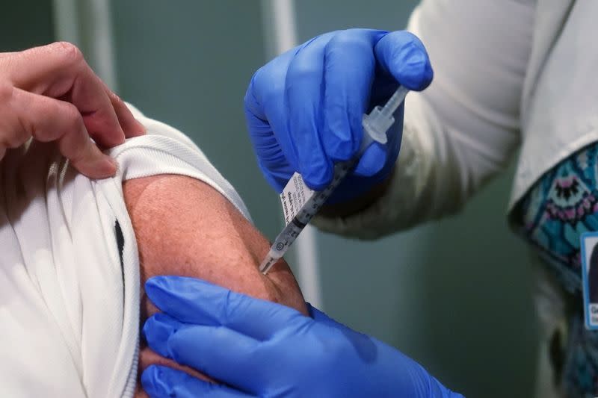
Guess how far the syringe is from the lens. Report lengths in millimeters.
378

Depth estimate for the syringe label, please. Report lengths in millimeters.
386

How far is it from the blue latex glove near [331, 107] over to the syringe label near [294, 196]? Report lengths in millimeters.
45

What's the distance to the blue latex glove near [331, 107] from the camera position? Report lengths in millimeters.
379

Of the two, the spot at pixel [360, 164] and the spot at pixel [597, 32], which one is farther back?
spot at pixel [597, 32]

